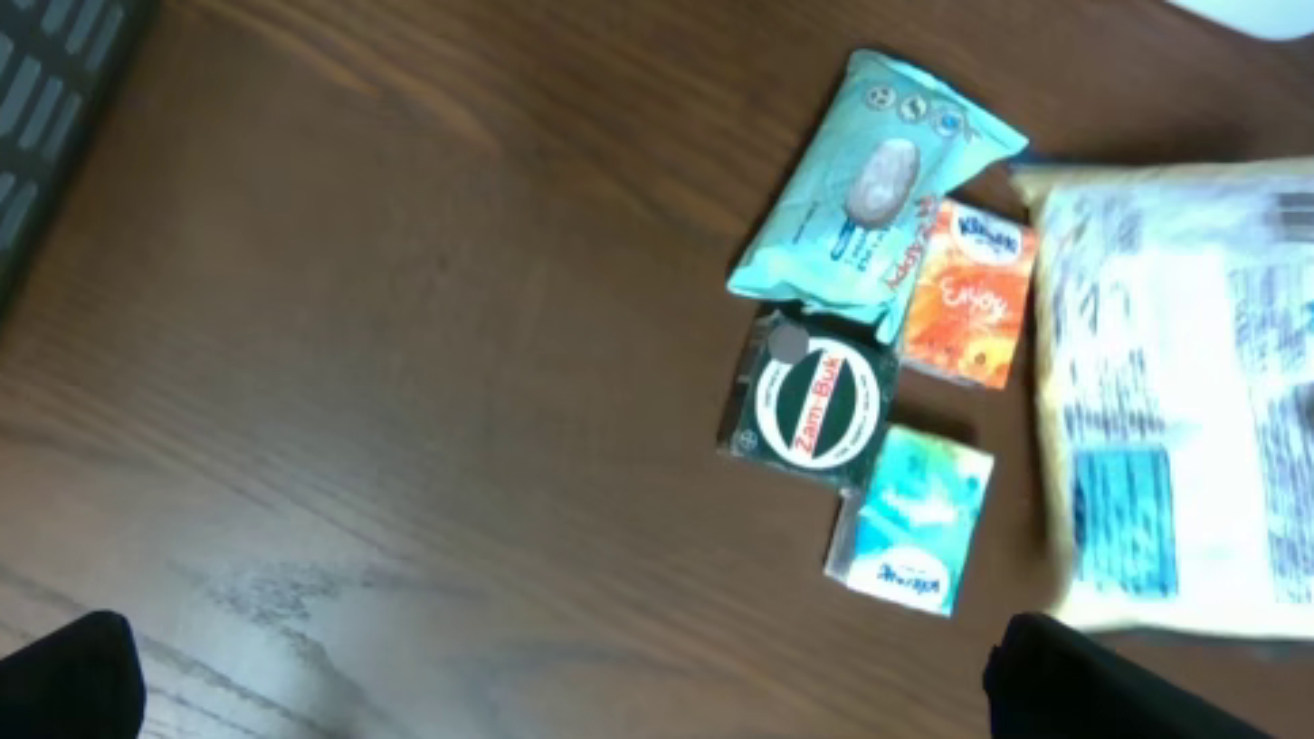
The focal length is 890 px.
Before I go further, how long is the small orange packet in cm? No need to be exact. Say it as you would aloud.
Seven centimetres

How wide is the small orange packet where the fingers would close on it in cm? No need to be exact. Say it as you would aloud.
Five centimetres

